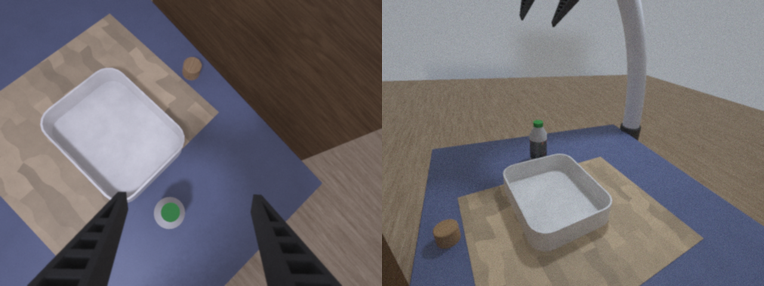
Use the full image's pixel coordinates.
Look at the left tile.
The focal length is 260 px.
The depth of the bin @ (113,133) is 22.2 inches.
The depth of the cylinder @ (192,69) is 23.5 inches.
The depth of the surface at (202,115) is 23.8 inches.
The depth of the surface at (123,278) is 19.5 inches.
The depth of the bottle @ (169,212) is 16.1 inches.
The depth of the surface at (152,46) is 25.3 inches.
